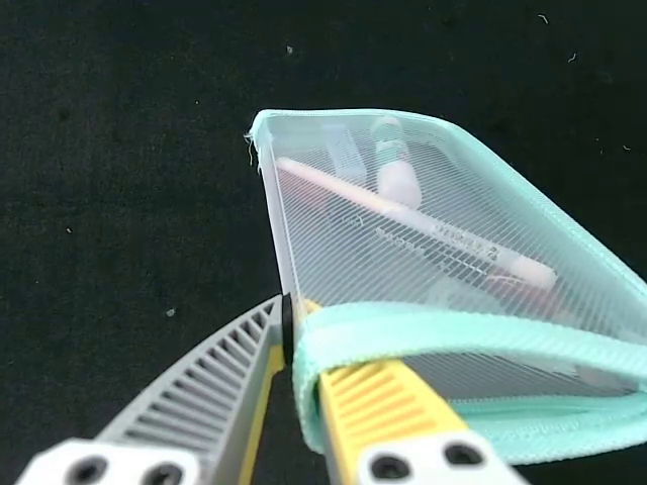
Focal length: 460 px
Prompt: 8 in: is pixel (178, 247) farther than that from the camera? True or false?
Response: true

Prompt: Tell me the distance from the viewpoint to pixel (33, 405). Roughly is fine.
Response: It's about 24 cm away.

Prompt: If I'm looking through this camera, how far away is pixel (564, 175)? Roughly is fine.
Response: The camera is 30 cm from pixel (564, 175).

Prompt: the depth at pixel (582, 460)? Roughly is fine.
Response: 26 cm, roughly.

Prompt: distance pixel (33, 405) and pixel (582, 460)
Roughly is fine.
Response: Close to 31 cm.

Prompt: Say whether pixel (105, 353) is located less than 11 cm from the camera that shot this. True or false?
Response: false

